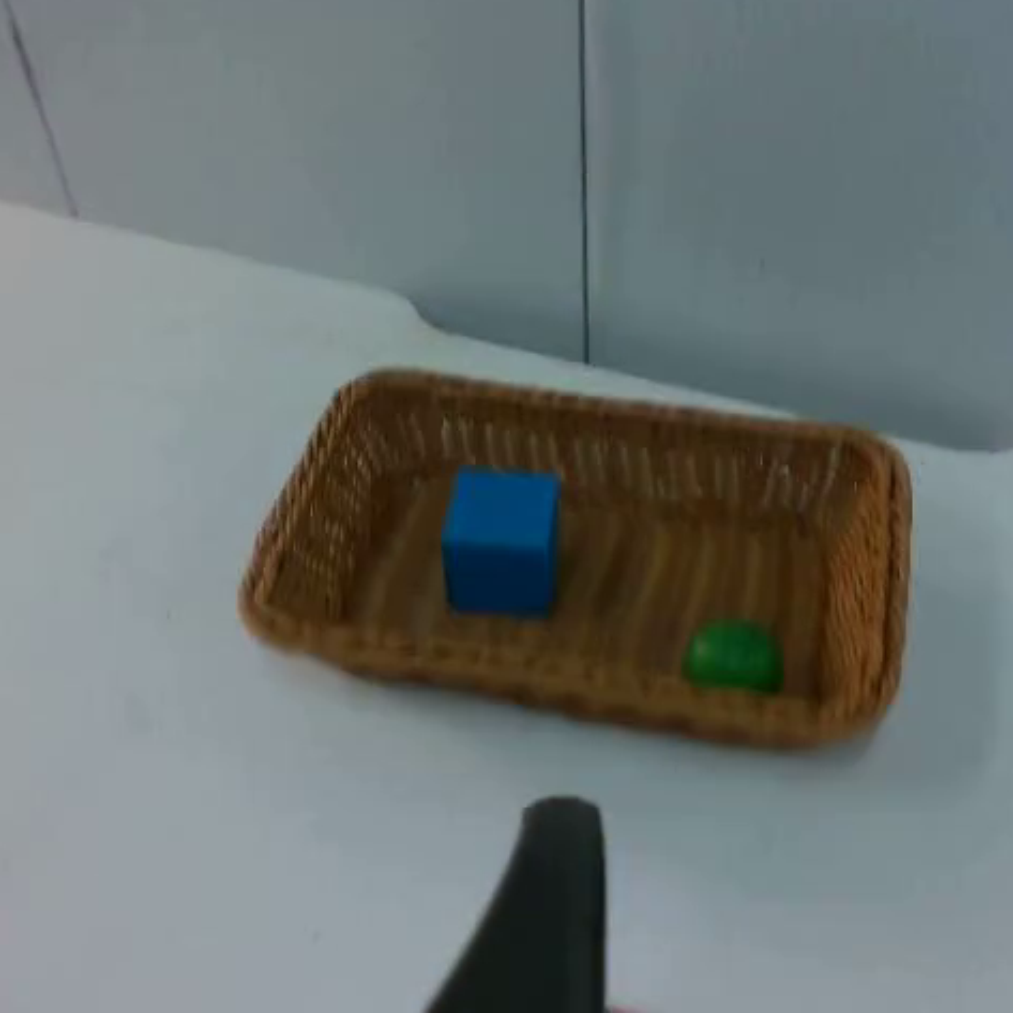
**If both sat the same distance from one lamp, which of the basket seen at <699, 519> or the blue cube seen at <497, 540> would cast the smaller shadow?**
The blue cube.

**If a crop mistakenly cut the green ball out of the photo, which half was removed, right or left?**
Right.

**To describe the blue cube seen at <497, 540> compared to the basket seen at <699, 519> in real life, which word is accurate, smaller or bigger?**
Smaller.

**Moving leftward in the image from the green ball, is the gripper heading toward or away from the blue cube seen at <497, 540>?**
Toward.

